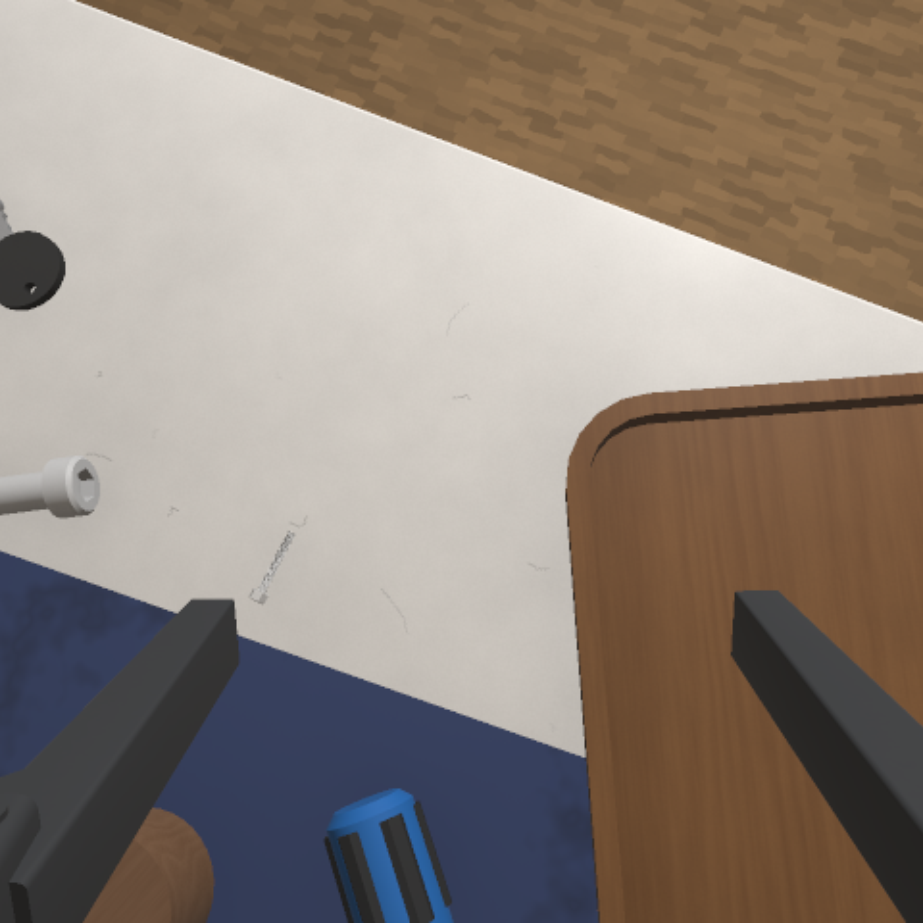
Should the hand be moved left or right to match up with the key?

Left

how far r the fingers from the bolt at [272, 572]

About 15.5 cm

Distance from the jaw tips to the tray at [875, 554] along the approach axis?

About 12.3 cm

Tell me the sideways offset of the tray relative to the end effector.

11.2 cm right

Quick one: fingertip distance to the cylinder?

About 15.5 cm

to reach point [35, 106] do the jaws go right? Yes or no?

No

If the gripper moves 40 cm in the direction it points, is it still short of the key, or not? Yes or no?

No

